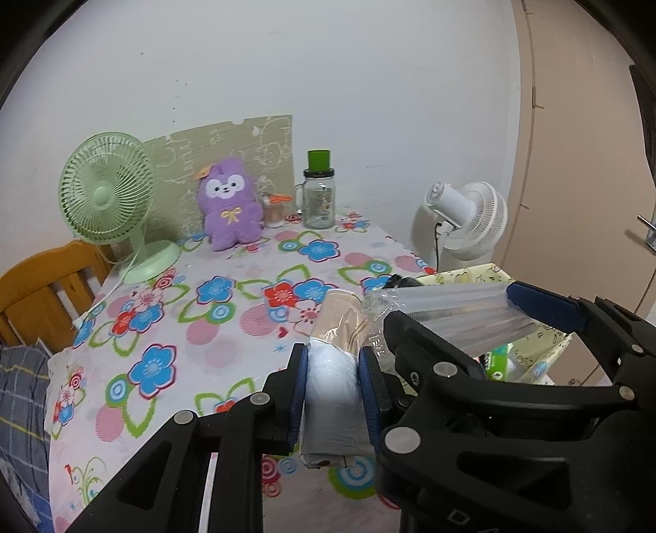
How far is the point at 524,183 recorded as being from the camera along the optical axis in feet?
2.770

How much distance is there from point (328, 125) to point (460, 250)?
1.809 feet

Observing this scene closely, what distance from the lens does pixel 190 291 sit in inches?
15.80

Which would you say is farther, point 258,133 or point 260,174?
point 260,174

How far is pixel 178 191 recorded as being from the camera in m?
0.526

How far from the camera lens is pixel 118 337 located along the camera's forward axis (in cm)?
30.1

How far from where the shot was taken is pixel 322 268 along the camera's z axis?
0.453m

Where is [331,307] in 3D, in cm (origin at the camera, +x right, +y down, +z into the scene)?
(0.1, 1.1, 13.2)

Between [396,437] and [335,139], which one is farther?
[335,139]

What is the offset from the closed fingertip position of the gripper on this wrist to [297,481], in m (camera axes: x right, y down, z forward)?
(-0.030, 0.141, 0.047)

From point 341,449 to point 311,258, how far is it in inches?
16.45

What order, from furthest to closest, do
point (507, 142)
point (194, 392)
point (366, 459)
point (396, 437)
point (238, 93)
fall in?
point (507, 142) > point (238, 93) > point (194, 392) > point (366, 459) > point (396, 437)

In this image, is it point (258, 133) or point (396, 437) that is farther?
point (258, 133)

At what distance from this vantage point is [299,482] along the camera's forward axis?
0.176m

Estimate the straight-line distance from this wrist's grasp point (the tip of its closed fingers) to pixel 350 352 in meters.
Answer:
0.015

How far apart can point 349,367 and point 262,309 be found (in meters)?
0.276

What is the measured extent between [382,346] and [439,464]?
0.298ft

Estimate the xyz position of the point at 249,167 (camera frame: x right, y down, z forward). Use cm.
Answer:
(-20.8, -30.5, 57.5)

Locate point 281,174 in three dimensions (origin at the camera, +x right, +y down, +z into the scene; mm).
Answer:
(-132, -298, 618)

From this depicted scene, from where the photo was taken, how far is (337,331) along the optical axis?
4.89 inches

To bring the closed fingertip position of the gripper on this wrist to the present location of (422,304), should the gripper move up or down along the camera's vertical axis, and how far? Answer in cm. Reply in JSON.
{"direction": "up", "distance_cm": 2.6}

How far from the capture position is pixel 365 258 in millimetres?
483

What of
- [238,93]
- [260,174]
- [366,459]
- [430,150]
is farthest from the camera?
[430,150]

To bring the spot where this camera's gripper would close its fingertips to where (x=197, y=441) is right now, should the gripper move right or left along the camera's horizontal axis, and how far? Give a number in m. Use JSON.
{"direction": "left", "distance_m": 0.039}

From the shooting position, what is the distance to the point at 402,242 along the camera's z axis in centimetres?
91.7

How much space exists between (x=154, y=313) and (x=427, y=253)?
97.4 cm

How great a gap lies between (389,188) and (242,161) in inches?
18.30
